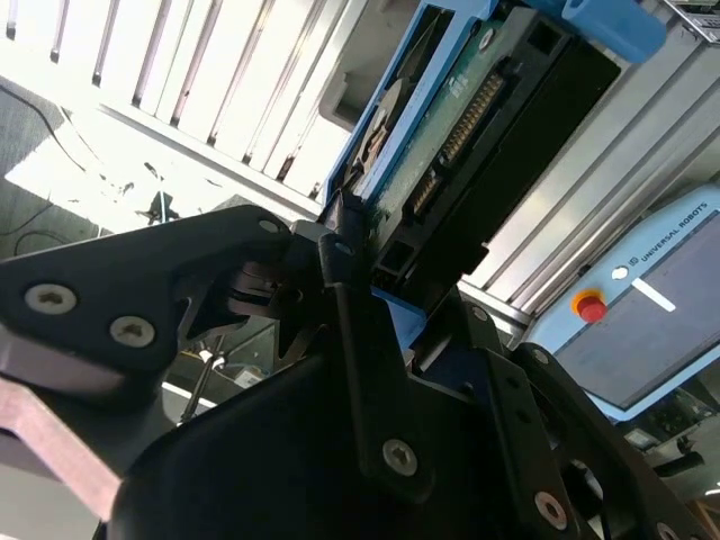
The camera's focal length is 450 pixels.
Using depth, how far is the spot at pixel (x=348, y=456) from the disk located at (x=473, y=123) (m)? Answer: 0.077 m
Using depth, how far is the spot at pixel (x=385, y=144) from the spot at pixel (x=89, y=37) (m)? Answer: 0.404 m
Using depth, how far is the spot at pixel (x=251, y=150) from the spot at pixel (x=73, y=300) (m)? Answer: 0.431 m
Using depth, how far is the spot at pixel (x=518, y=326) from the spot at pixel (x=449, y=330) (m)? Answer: 0.500 m
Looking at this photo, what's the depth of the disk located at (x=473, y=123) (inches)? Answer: 4.1 in
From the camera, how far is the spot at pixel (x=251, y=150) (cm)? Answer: 47.3 cm
